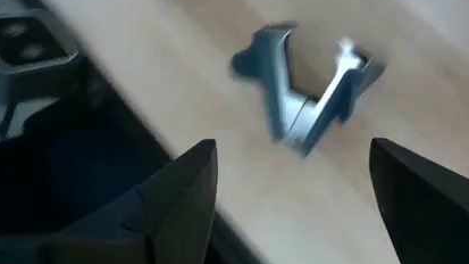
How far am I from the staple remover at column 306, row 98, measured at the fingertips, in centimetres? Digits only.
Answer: 4.1
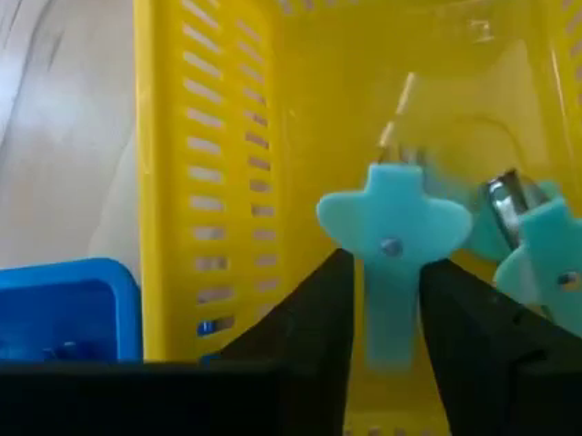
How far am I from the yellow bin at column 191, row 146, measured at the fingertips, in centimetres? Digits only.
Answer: 5.5
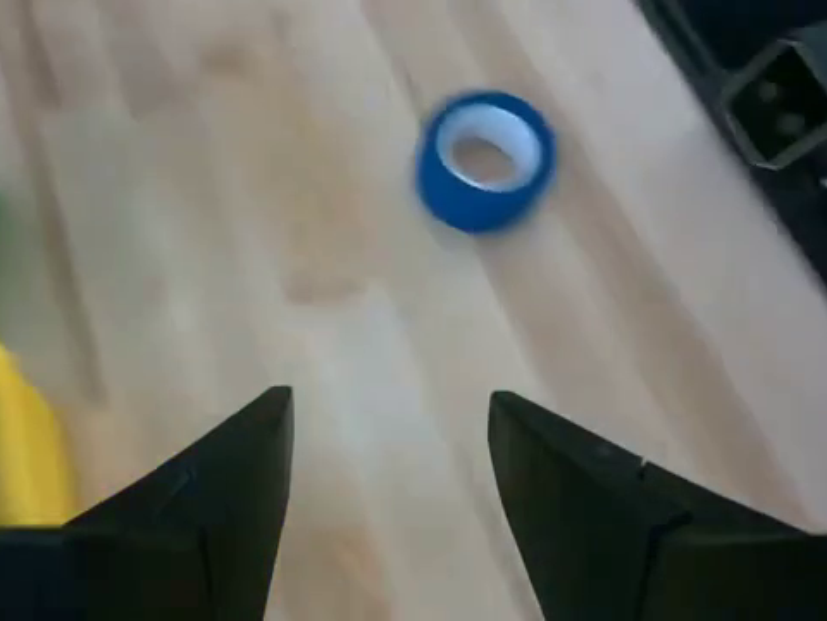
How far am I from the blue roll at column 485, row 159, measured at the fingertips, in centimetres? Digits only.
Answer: 20.2
